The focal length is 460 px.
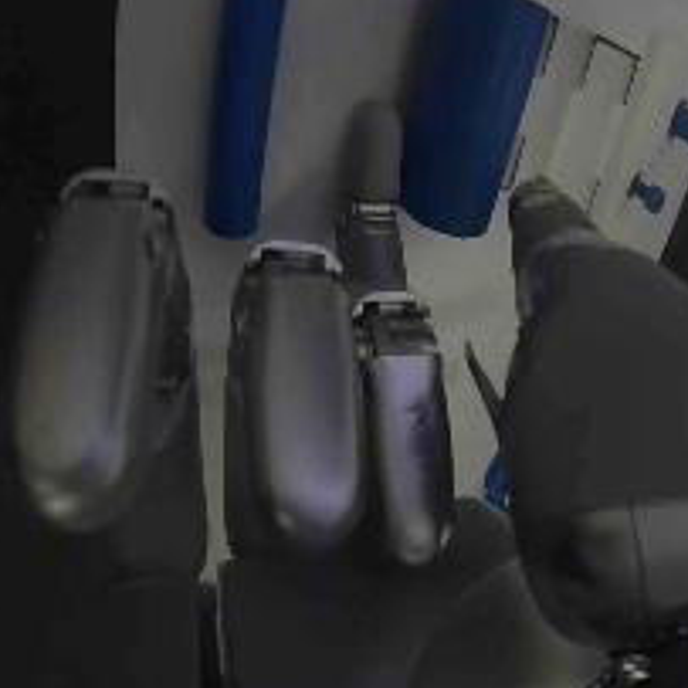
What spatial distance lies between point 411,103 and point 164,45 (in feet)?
0.23

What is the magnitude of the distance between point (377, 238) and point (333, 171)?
29 mm

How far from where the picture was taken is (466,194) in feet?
0.40

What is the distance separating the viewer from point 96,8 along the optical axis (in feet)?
0.28

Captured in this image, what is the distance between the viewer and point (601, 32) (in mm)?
153

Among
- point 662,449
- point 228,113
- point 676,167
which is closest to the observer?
point 662,449

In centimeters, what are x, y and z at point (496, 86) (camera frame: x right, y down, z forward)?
(3.9, -5.4, 10.6)

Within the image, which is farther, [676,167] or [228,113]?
[676,167]

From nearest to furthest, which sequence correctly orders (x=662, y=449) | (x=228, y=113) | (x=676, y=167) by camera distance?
(x=662, y=449) → (x=228, y=113) → (x=676, y=167)

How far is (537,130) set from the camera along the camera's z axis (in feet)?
0.49

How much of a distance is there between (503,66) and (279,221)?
73 mm

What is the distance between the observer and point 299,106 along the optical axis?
4.61 inches

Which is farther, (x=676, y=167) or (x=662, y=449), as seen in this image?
(x=676, y=167)

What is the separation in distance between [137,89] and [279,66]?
36 millimetres

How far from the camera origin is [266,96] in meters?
0.10

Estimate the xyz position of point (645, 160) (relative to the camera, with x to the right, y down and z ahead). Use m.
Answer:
(0.173, -0.082, 0.213)

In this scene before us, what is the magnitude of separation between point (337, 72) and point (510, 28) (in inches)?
1.90

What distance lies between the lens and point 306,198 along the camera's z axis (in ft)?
0.44

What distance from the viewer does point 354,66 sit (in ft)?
0.39

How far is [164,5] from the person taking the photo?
88 mm

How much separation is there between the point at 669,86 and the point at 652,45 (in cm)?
3.2

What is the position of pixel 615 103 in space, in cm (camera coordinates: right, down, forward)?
(11.2, -7.9, 15.5)

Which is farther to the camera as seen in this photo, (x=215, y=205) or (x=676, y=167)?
(x=676, y=167)
